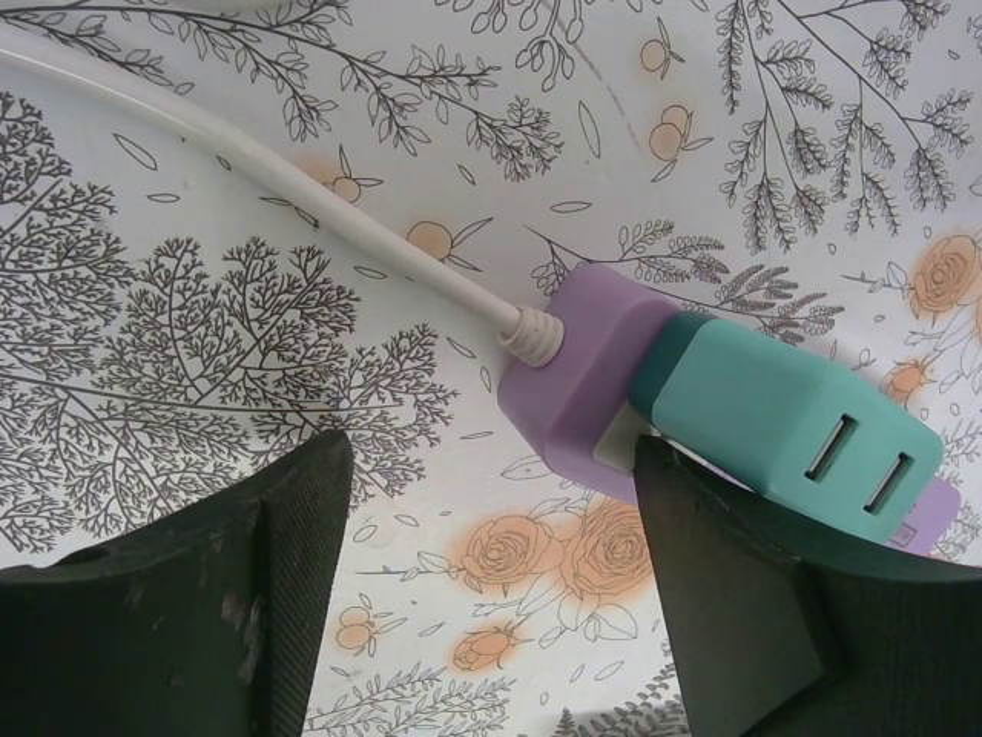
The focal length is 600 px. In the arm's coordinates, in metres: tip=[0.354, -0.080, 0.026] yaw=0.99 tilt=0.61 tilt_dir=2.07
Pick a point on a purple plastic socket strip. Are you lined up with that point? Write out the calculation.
Purple plastic socket strip: pixel (563, 406)
Spot straight below the gripper: (469, 416)
Offset right in the image ~ 0.012 m
Offset up in the image ~ 0.015 m
Image right, in the arm's axes = (cos(yaw), sin(yaw)) = (cos(0.99), sin(0.99)) = (0.549, 0.836)
Image up, in the arm's axes = (-sin(yaw), cos(yaw)) = (-0.836, 0.549)
Move = offset right * image right + offset up * image up = 0.012 * (0.549, 0.836) + 0.015 * (-0.836, 0.549) = (-0.006, 0.018) m
Target = tip + move = (0.354, -0.080) + (-0.006, 0.018) = (0.348, -0.062) m
Distance to move = sqrt((-0.006)**2 + 0.018**2) = 0.019 m
Lined up (within 0.02 m)? 0.019 < 0.02, so yes
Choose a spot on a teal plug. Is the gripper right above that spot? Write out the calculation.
Teal plug: pixel (783, 418)
Spot straight below the gripper: (469, 416)
Offset right in the image ~ 0.035 m
Offset up in the image ~ 0.025 m
Image right, in the arm's axes = (cos(yaw), sin(yaw)) = (cos(0.99), sin(0.99)) = (0.549, 0.836)
Image up, in the arm's axes = (-sin(yaw), cos(yaw)) = (-0.836, 0.549)
Move = offset right * image right + offset up * image up = 0.035 * (0.549, 0.836) + 0.025 * (-0.836, 0.549) = (-0.002, 0.043) m
Target = tip + move = (0.354, -0.080) + (-0.002, 0.043) = (0.352, -0.037) m
Distance to move = sqrt((-0.002)**2 + 0.043**2) = 0.043 m
Lined up (within 0.02 m)? 0.043 >= 0.02, so no
